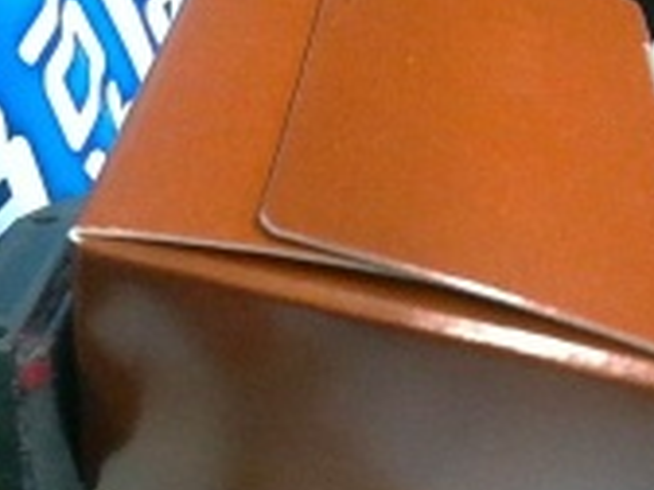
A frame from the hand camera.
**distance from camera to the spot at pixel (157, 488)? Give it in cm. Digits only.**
8.5

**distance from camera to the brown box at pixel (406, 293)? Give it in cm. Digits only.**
7.0

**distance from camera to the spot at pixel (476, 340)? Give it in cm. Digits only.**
6.9

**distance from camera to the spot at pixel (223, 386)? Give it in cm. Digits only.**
7.5

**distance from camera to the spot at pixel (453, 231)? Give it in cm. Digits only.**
7.4

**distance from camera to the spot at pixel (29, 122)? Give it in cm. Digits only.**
12.2

